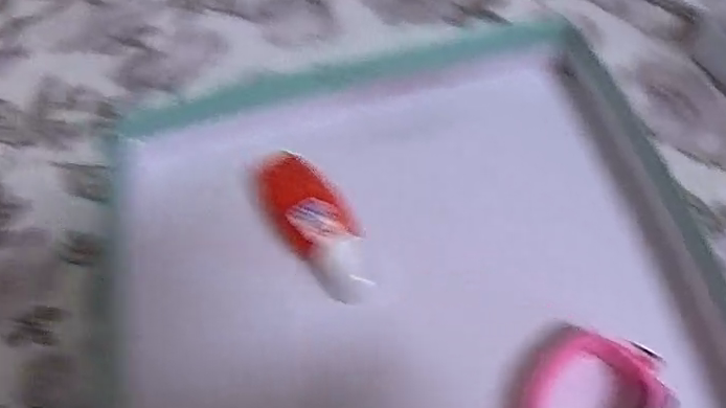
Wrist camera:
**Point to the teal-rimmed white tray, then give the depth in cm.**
x=332, y=72, 30.1 centimeters

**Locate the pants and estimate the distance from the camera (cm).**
not in view

